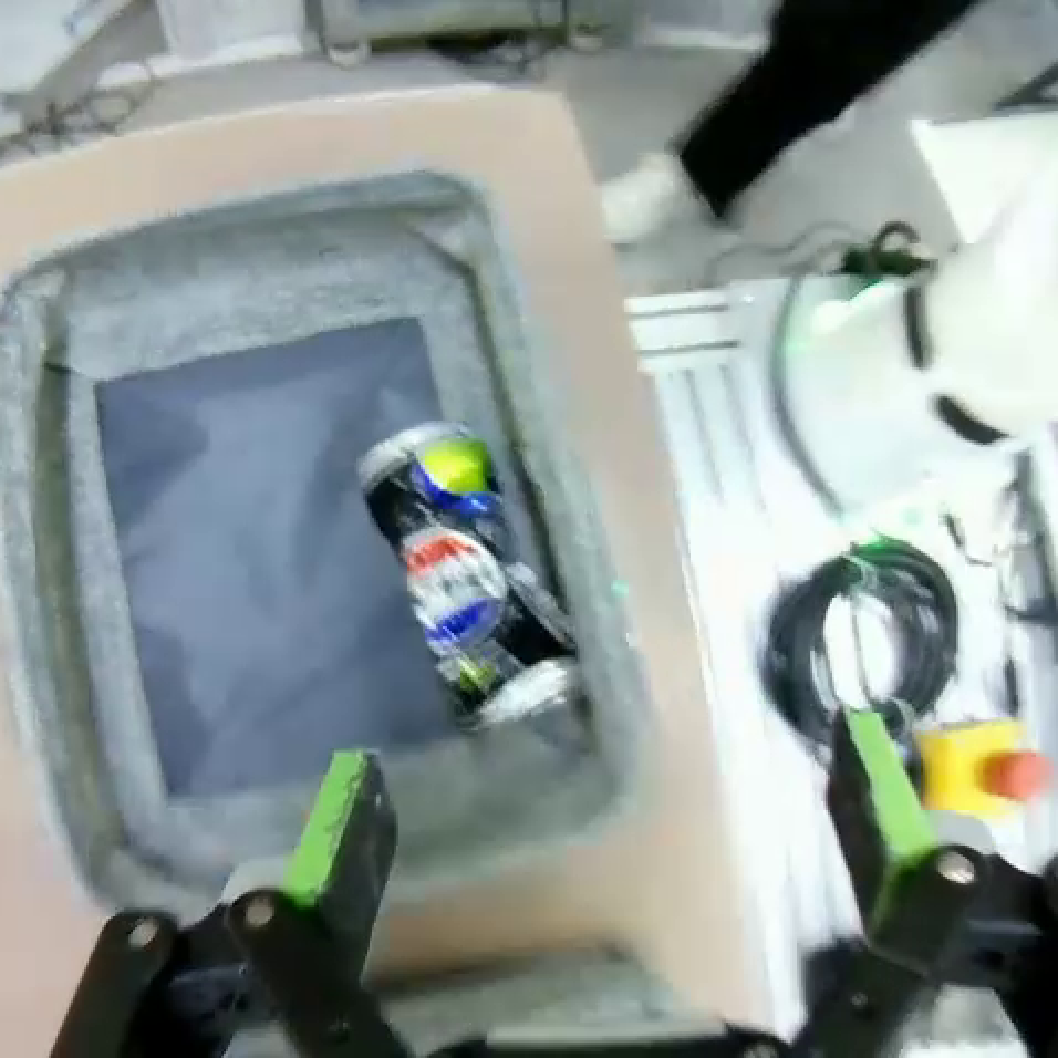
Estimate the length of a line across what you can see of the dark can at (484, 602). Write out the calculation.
Real size ≈ 12.3 cm
Opposite edges: (412, 430), (530, 712)
Size in the image = √((530 - 412)² + (712 - 430)²) = 306 px
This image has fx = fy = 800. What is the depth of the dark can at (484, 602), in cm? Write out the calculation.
Distance = focal length · real size / size in the image = 800 · 12.3 / 306 = 32.2 cm
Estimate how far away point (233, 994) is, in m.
0.09
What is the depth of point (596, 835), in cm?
27.7
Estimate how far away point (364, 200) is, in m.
0.32
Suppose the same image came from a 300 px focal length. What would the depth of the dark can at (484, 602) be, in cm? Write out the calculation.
Distance = focal length · real size / size in the image = 300 · 12.3 / 306 = 12.1 cm
